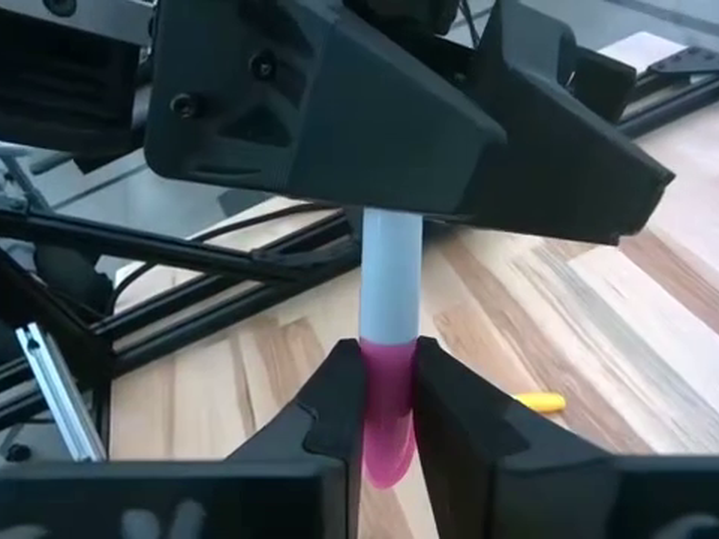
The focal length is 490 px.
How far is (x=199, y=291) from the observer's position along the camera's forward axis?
20.52 inches

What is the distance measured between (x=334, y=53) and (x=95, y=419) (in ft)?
1.63

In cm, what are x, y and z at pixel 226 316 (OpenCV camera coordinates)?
(-13.7, 4.9, 49.7)

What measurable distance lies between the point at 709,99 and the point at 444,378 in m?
0.60

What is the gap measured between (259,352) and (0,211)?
0.24 m

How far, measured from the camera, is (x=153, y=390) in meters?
0.47

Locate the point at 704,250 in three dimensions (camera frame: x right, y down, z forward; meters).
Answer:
(0.287, -0.015, 0.414)

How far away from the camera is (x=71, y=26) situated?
0.10 metres

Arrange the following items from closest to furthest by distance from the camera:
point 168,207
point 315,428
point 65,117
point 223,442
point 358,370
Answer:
point 315,428 → point 358,370 → point 65,117 → point 223,442 → point 168,207

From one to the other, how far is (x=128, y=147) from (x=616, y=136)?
0.358 ft

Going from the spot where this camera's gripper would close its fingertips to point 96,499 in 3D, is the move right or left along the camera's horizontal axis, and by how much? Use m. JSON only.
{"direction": "left", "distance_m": 0.026}

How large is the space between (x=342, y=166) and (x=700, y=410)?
362mm

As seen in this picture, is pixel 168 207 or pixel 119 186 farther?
pixel 119 186

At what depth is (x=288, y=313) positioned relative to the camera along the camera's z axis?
490mm

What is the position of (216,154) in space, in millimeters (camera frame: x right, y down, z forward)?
(-31, -24, 103)

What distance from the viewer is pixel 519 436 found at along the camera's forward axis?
65 millimetres

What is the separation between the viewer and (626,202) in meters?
0.08

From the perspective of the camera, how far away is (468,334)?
42.0 cm

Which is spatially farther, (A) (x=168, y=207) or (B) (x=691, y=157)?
(A) (x=168, y=207)

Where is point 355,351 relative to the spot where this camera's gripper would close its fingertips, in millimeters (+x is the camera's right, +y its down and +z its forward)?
(-7, -3, -11)

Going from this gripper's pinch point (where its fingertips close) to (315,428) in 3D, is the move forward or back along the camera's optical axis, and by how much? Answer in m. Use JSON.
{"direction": "back", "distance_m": 0.043}

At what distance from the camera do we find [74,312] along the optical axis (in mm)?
461

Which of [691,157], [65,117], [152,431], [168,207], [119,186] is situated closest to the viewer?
[65,117]

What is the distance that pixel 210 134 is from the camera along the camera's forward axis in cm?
10.2

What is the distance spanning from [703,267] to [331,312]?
0.32 meters

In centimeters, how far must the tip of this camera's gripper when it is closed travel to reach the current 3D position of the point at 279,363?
36.0

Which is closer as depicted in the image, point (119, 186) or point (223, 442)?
point (223, 442)
